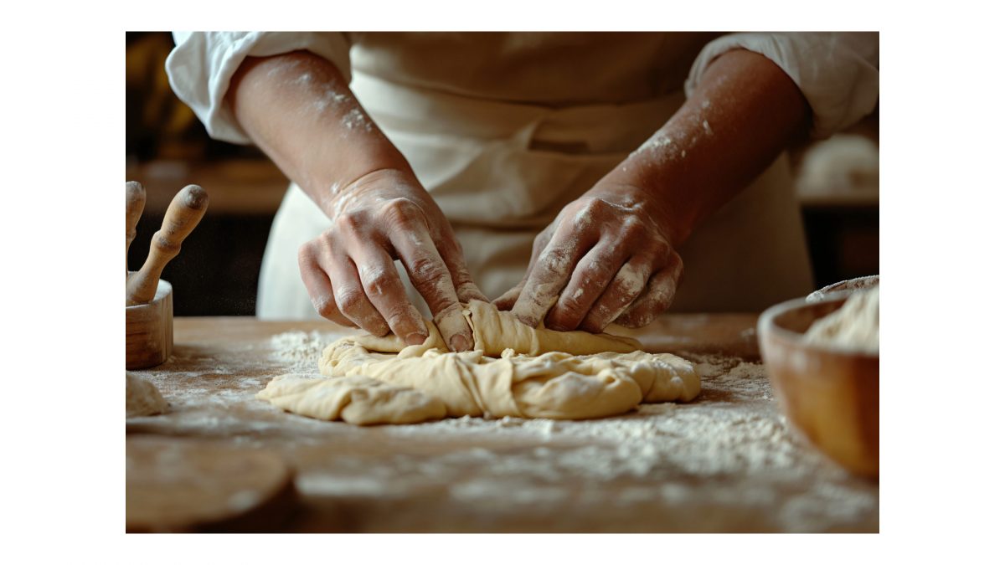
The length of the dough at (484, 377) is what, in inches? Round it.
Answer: Around 12 inches, longest side.
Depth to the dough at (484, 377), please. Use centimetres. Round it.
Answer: 95 centimetres.
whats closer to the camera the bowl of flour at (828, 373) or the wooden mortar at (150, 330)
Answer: The bowl of flour is the nearer one.
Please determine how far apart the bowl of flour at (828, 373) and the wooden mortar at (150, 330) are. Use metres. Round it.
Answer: I'd say 0.58 metres.
